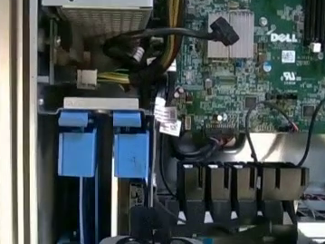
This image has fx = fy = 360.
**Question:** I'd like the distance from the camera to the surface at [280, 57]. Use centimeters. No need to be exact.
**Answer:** Approximately 36 cm.

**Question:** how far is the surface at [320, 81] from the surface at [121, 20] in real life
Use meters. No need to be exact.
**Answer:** Approximately 0.23 m.

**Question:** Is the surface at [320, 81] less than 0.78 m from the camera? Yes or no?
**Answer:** Yes.

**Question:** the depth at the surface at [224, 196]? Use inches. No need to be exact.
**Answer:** Approximately 11 in.

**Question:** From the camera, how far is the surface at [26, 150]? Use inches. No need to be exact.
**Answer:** Approximately 14 in.

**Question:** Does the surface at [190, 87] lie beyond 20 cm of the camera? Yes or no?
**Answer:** Yes.

